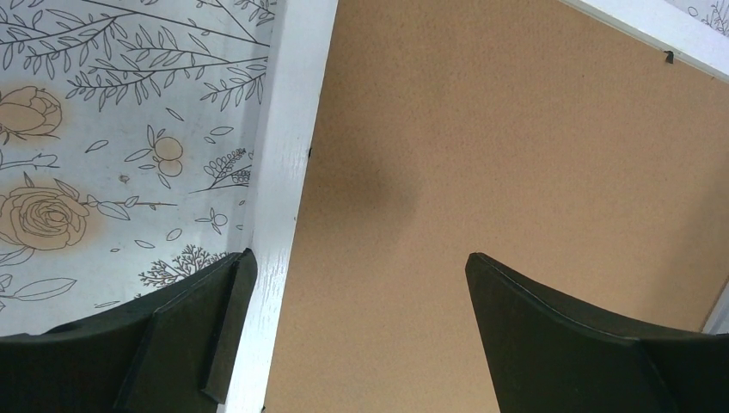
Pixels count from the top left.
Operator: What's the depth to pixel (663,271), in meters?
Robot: 0.320m
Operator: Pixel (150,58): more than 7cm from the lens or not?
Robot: yes
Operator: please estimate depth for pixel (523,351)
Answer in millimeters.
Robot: 98mm
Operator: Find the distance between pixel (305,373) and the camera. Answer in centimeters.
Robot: 20.5cm
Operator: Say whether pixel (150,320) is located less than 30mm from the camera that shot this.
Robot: no
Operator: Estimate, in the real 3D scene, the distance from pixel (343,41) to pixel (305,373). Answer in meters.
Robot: 0.171m
